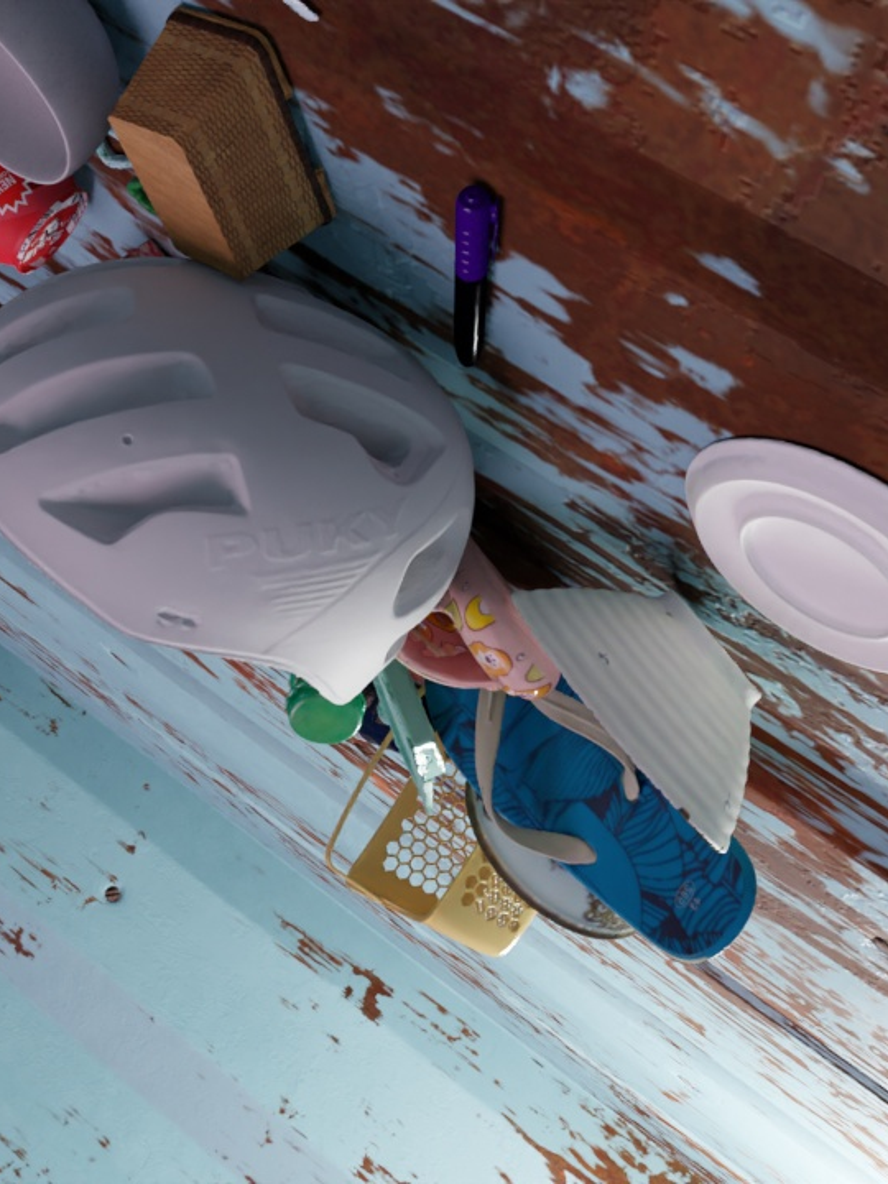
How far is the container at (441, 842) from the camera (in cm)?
117.5
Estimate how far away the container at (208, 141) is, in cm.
70.1
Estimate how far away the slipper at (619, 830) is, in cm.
93.4
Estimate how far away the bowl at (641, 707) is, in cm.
80.8
